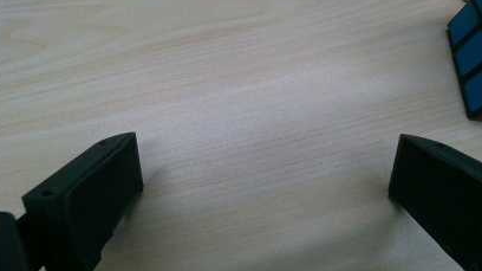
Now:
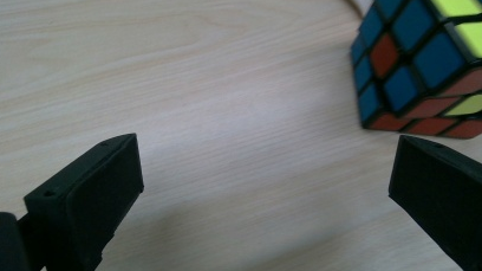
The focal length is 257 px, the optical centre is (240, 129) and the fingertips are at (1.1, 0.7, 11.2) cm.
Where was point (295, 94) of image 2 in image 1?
[384, 75]
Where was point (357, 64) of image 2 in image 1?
[460, 44]
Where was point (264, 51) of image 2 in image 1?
[343, 25]
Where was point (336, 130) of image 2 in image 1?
[436, 120]
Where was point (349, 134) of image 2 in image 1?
[453, 125]
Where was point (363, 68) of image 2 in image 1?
[473, 47]
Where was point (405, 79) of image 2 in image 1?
out of view
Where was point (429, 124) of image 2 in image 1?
out of view
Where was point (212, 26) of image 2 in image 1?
out of view
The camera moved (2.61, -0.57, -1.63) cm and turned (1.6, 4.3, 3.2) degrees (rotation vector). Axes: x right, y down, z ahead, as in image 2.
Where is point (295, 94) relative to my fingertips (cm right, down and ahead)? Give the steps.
In image 1: (384, 75)
Lens distortion: small
Corrected for the turn = (384, 75) rotated by (-1.6, -4.3, -3.2) degrees = (356, 77)
Disparity in x = 356 - 295 = 61 px
Pixels from centre = 356 - 240 = 116 px
Depth = (focal length * move right - pixels from centre * move ahead) / disparity = (257 * 2.61 - 116 * (-1.63)) / 61 = (670.77 - (-189.08)) / 61 = 859.85 / 61 = 14.1 cm
Right of the camera = (x - centre x) * depth / focal length = (295 - 240) * 14.1 / 257 = 3.0 cm
Down from the camera = (y - centre y) * depth / focal length = (94 - 129) * 14.1 / 257 = -1.9 cm
Offset = (right, down, depth) - fingertips = (3.0, -1.9, 14.1) - (1.1, 0.7, 11.2) = (1.9, -2.6, 2.9) cm
Between the fingers? no
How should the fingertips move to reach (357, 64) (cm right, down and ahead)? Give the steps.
In image 1: (460, 44)
Lens distortion: small
Corrected for the turn = (460, 44) rotated by (-1.6, -4.3, -3.2) degrees = (422, 46)
Disparity in x = 422 - 357 = 65 px
Pixels from centre = 422 - 240 = 182 px
Depth = (focal length * move right - pixels from centre * move ahead) / disparity = (257 * 2.61 - 182 * (-1.63)) / 65 = (670.77 - (-296.66)) / 65 = 967.43 / 65 = 14.9 cm
Right of the camera = (x - centre x) * depth / focal length = (357 - 240) * 14.9 / 257 = 6.8 cm
Down from the camera = (y - centre y) * depth / focal length = (64 - 129) * 14.9 / 257 = -3.8 cm
Offset = (right, down, depth) - fingertips = (6.8, -3.8, 14.9) - (1.1, 0.7, 11.2) = (5.7, -4.5, 3.7) cm
Between the fingers? no
